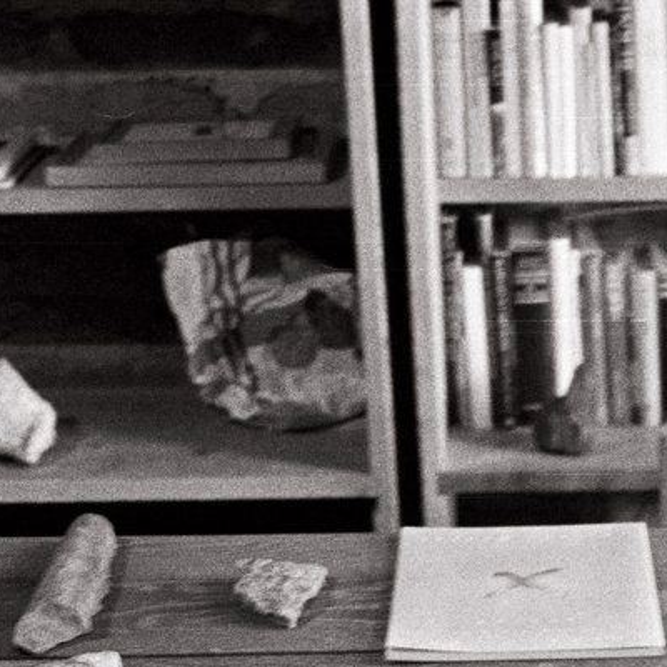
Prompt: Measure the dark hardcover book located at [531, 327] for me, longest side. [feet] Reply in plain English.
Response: The span of the dark hardcover book located at [531, 327] along its longest direction is 0.6 ft.

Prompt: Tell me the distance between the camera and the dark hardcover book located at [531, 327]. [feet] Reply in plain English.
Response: From the viewpoint of this photo, the dark hardcover book located at [531, 327] is 10.5 ft away.

